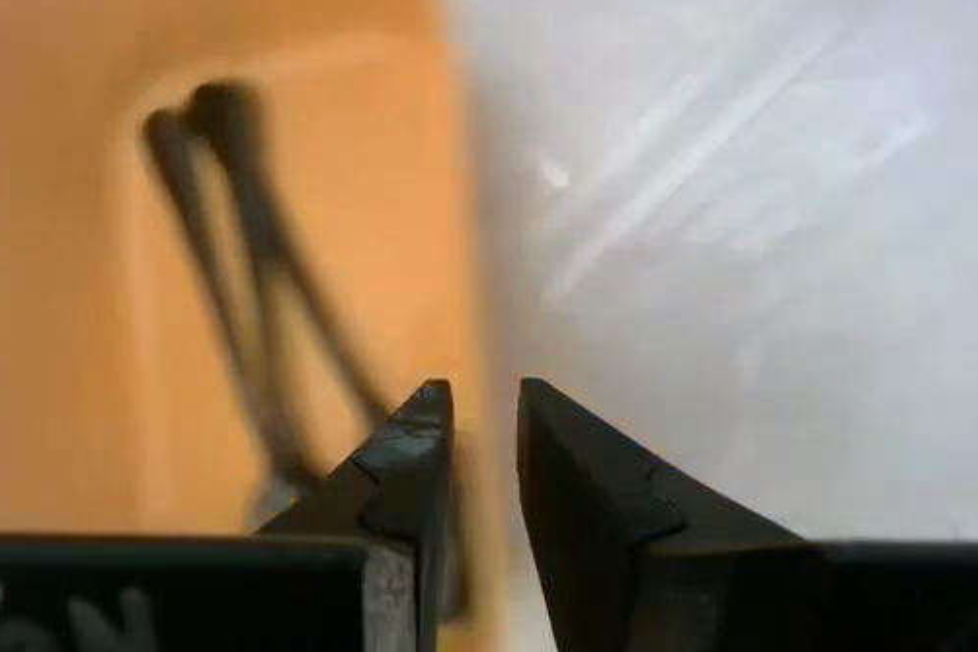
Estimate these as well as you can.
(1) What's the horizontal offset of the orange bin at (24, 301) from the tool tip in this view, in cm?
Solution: Should be 12.4 cm to the left.
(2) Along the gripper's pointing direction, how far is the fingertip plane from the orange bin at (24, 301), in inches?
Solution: I'd say 2.9 in.
